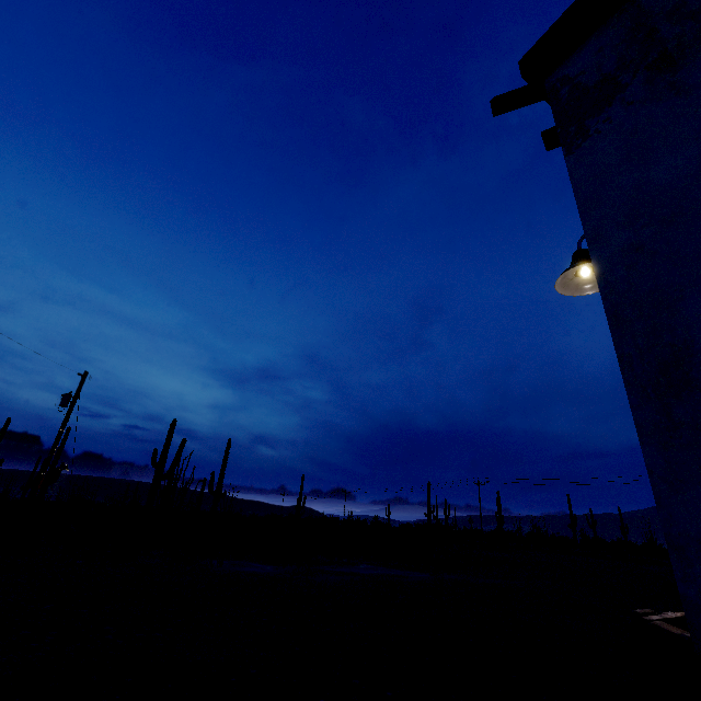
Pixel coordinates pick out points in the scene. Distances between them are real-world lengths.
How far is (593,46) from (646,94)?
63cm

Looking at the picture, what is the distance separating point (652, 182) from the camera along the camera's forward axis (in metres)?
1.48

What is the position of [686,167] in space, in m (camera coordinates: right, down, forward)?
(1.33, -0.72, 1.38)

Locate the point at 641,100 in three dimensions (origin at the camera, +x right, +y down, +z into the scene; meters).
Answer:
(1.35, -1.16, 1.62)

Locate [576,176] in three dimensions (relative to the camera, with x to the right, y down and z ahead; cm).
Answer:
(116, -89, 180)

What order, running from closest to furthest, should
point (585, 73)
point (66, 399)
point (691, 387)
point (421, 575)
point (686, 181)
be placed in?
point (691, 387) < point (686, 181) < point (585, 73) < point (421, 575) < point (66, 399)

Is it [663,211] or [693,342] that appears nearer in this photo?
[693,342]

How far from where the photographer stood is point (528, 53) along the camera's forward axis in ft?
7.50

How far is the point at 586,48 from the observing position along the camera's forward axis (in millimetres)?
1990

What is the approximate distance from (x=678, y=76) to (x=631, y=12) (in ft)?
2.07

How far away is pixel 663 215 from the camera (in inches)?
55.4

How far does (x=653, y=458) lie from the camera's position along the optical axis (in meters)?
1.21

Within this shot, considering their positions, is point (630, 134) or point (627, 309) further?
point (630, 134)

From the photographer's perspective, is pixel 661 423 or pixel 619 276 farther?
pixel 619 276

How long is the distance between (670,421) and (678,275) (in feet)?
1.79

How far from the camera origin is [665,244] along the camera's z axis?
4.49ft

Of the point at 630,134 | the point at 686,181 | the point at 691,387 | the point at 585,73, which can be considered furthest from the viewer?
the point at 585,73

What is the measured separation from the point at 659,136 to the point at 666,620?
186 cm

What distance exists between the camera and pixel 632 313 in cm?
140

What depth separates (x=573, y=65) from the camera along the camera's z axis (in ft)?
6.69

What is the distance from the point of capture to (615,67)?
179 centimetres

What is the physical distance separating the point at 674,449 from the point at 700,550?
30 cm

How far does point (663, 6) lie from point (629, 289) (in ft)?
4.75
